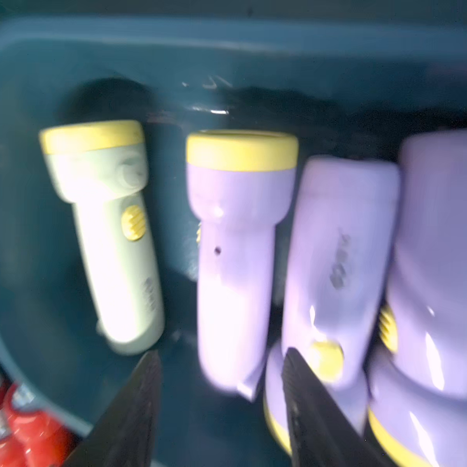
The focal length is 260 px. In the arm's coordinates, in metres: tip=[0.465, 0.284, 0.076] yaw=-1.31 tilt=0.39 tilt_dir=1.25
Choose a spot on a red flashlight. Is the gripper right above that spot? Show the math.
Red flashlight: at (44, 436)
Going straight down, the gripper lands at: (242, 332)
Offset right in the picture ≈ -0.157 m
Offset up in the picture ≈ -0.131 m
Picture right, in the arm's axes = (cos(yaw), sin(yaw)) = (cos(-1.31), sin(-1.31)) = (0.258, -0.966)
Picture up, in the arm's axes = (-sin(yaw), cos(yaw)) = (0.966, 0.258)
Move = offset right × picture right + offset up × picture up = -0.157 × (0.258, -0.966) + (-0.131) × (0.966, 0.258) = (-0.167, 0.118) m
New position = tip + move = (0.465, 0.284) + (-0.167, 0.118) = (0.298, 0.402) m
Distance to move = √((-0.167)² + 0.118²) = 0.204 m
Lined up (within 0.02 m)? 0.204 ≥ 0.02, so no
